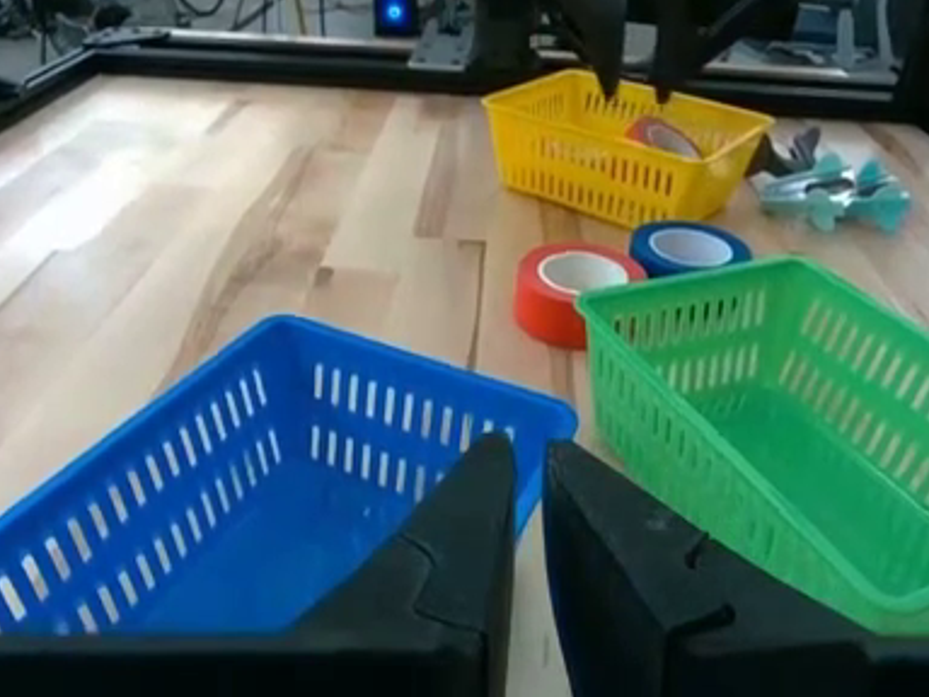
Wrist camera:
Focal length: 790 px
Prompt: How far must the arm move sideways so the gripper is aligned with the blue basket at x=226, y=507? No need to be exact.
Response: Left 9 cm

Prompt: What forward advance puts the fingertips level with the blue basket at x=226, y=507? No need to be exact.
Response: Approx. 13 cm

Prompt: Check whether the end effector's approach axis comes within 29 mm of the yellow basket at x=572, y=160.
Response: Nope

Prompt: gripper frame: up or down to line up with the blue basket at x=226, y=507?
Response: Down

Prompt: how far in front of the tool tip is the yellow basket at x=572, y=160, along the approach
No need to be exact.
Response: Approx. 41 cm

